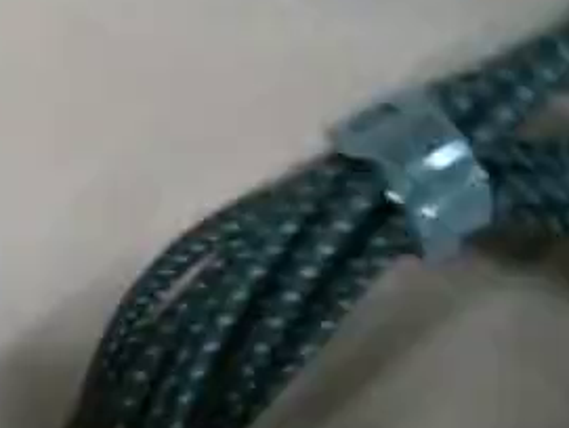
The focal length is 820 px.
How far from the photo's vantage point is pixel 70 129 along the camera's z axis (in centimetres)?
13.3

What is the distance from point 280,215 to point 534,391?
5.3 centimetres

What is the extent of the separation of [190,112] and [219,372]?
42 millimetres

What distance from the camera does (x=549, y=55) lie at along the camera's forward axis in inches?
5.20

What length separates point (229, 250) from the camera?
0.13 metres

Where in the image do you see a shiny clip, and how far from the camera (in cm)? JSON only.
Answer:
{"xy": [420, 168], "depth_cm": 12.7}

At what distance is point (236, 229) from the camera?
0.13 metres

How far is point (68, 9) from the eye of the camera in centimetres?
13.0

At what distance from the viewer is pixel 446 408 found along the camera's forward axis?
0.14 m

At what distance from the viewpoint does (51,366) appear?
0.14 m

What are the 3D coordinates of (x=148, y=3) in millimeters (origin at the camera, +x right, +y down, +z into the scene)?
(-22, -34, 131)

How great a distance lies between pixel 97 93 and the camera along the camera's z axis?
0.13m

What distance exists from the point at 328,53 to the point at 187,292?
45 millimetres

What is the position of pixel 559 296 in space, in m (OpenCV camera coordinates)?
(0.044, 0.014, 0.143)

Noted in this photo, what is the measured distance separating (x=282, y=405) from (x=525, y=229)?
0.05 meters
